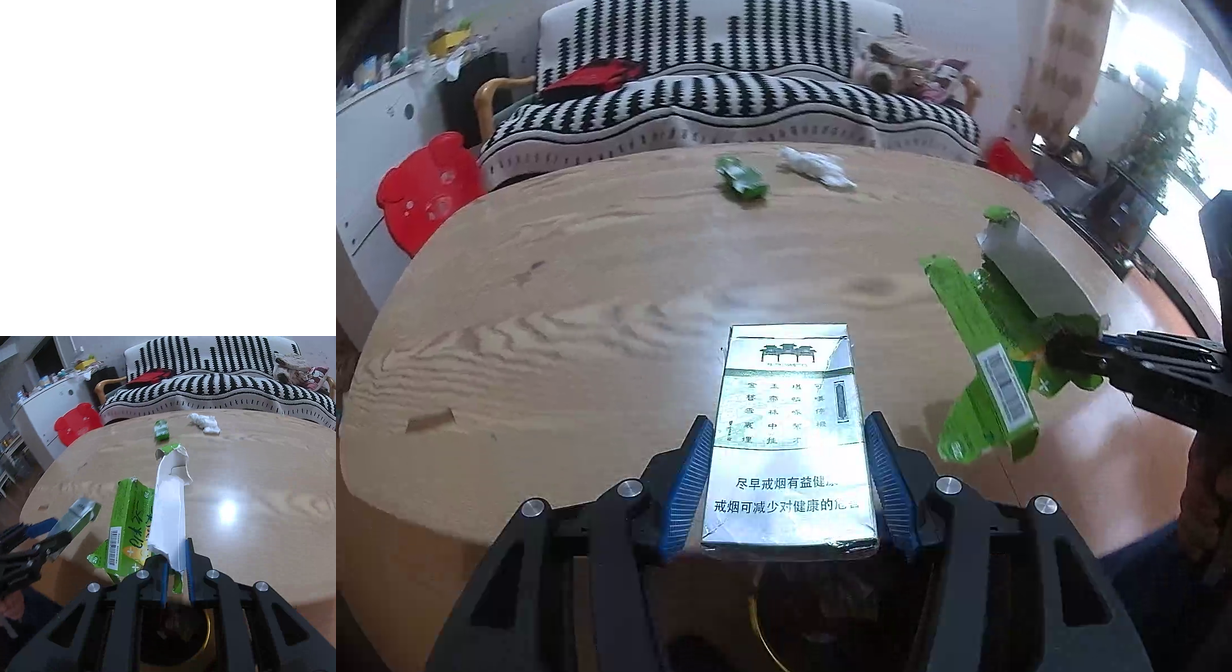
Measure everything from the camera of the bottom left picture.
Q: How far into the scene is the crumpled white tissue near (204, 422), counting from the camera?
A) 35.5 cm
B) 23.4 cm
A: A)
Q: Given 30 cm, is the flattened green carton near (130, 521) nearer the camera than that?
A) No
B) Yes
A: B)
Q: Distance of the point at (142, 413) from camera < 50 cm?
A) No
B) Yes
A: A)
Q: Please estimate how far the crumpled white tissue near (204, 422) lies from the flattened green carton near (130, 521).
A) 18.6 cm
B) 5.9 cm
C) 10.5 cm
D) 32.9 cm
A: D)
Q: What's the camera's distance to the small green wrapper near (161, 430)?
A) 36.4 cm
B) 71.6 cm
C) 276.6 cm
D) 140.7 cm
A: A)
